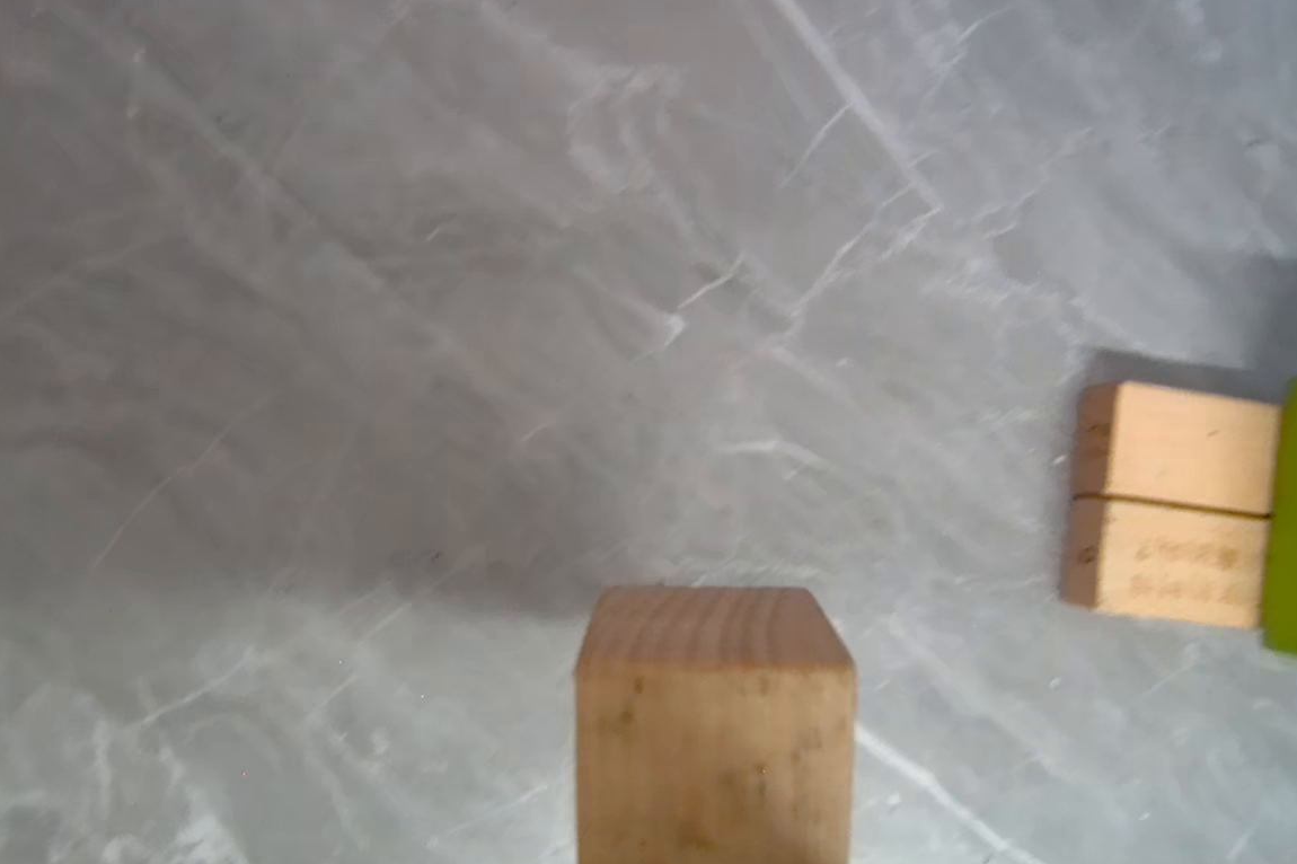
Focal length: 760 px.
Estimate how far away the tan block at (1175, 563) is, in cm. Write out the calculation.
Physical size: about 4.5 cm
Edge pixels: (1067, 550), (1262, 574)
Apparent size = sqrt((1262 - 1067)^2 + (574 - 550)^2) = 196 px
Depth = focal length * physical size / apparent size = 760 * 4.5 / 196 = 17.4 cm
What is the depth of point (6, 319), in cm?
16.1
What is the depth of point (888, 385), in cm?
18.4
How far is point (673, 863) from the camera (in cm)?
8.0
